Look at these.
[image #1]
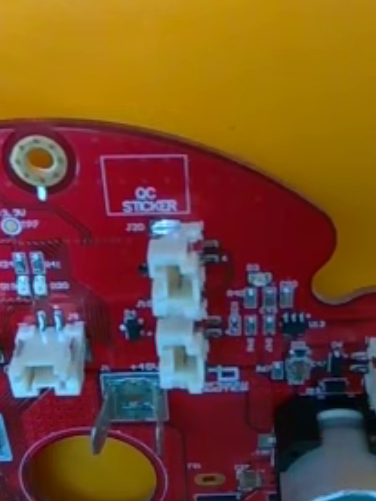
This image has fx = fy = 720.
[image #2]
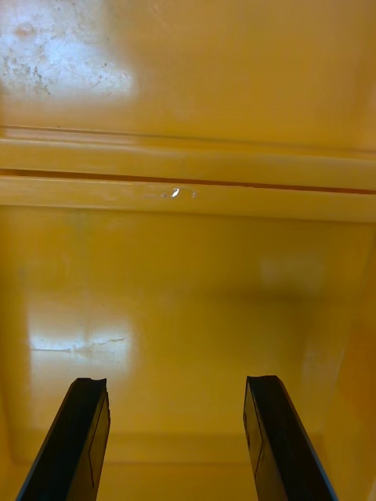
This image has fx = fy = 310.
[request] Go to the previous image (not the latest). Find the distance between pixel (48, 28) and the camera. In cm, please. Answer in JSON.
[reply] {"estimate_cm": 9.0}
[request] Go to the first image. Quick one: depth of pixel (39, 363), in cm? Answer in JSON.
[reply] {"estimate_cm": 8.8}
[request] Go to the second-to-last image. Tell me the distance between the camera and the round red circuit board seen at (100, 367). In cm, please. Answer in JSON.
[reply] {"estimate_cm": 9.5}
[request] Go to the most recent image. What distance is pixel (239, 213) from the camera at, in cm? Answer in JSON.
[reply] {"estimate_cm": 15.9}
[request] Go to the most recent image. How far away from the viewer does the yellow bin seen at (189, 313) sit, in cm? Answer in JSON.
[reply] {"estimate_cm": 25.1}
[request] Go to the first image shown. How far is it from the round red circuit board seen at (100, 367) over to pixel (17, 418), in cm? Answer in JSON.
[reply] {"estimate_cm": 1.5}
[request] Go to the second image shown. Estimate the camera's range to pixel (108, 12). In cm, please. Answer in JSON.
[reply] {"estimate_cm": 18.4}
